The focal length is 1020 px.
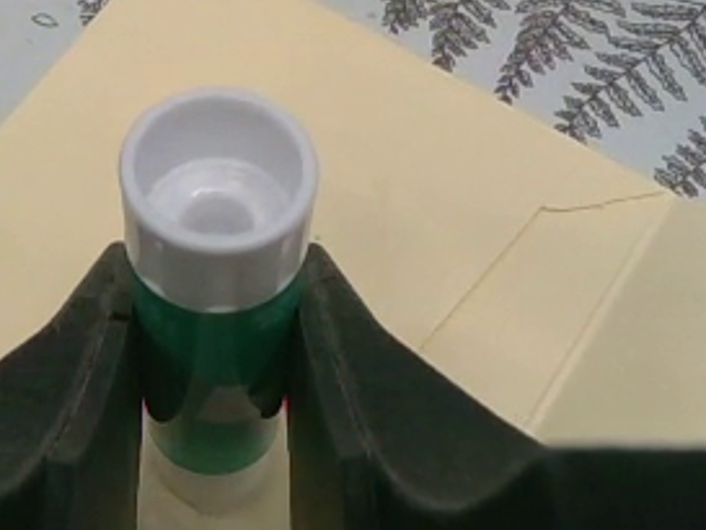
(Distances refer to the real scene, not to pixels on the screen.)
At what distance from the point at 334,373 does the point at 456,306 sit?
3.00 inches

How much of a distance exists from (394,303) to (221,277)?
0.258 ft

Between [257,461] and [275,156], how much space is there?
58 mm

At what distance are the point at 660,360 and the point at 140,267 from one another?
3.89 inches

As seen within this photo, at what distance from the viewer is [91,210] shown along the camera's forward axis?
0.597 feet

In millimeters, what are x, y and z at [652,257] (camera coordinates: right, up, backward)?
(49, 2, -177)

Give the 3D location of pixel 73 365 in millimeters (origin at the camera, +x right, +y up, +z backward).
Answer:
(-27, -10, -98)

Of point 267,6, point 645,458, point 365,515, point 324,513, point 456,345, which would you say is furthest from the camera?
point 267,6

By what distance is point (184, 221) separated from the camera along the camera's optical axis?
3.85 inches

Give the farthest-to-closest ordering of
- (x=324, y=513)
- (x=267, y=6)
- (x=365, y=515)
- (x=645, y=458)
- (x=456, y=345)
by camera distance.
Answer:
(x=267, y=6) → (x=456, y=345) → (x=324, y=513) → (x=365, y=515) → (x=645, y=458)

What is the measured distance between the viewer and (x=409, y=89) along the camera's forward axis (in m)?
0.190

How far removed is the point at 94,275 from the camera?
131mm

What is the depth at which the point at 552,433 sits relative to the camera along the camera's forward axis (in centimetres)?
16.7

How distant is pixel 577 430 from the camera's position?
0.167 meters

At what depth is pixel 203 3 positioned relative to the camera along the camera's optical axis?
19.8 cm

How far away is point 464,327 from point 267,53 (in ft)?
0.211

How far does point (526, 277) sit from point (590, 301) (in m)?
0.011

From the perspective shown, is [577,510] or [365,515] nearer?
[577,510]

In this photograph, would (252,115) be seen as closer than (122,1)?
Yes

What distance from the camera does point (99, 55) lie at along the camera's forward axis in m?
0.194

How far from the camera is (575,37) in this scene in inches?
7.61

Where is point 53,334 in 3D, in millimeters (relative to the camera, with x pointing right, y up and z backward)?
(-32, -8, -107)

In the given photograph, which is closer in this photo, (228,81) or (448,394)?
(448,394)
